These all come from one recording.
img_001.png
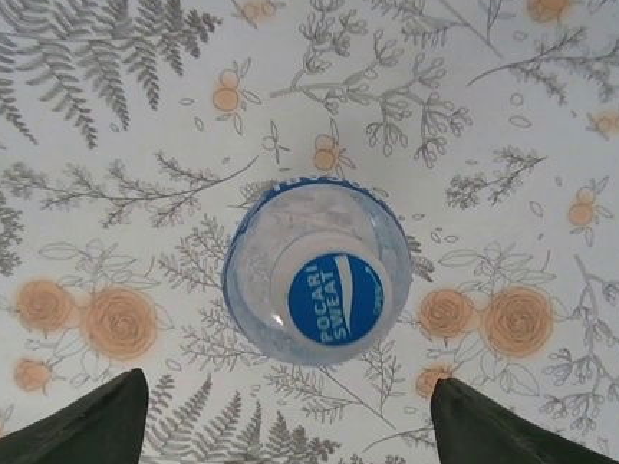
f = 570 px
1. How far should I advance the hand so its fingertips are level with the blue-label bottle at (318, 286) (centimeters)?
around 1.5 cm
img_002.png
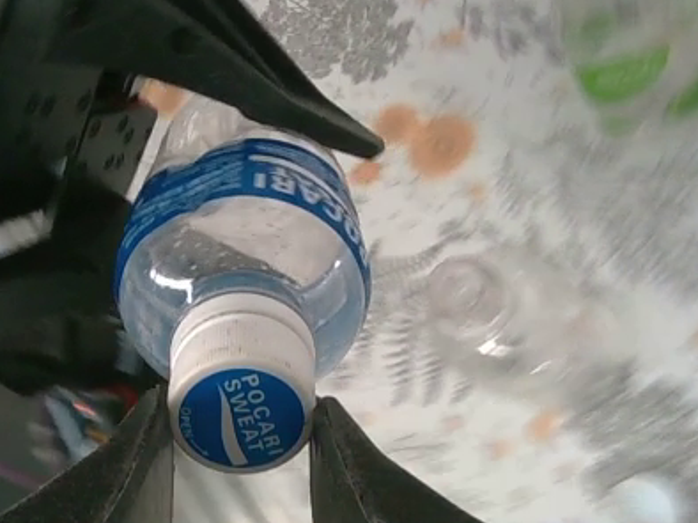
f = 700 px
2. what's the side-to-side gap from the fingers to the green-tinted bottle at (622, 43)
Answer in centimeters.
17.4 cm right
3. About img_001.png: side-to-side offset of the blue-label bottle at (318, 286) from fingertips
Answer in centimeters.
0.7 cm right
